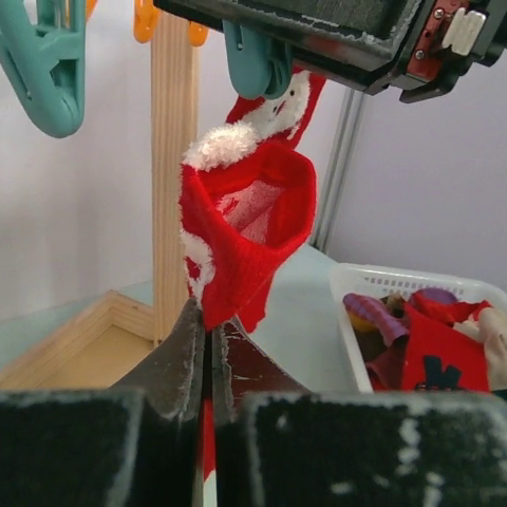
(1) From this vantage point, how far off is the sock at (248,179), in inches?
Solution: Around 5.6 in.
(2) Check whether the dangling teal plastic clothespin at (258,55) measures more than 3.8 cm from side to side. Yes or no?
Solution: No.
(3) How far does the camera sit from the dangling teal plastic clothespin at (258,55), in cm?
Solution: Around 13.1 cm.
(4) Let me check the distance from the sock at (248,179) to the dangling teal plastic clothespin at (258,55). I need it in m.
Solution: Around 0.036 m.
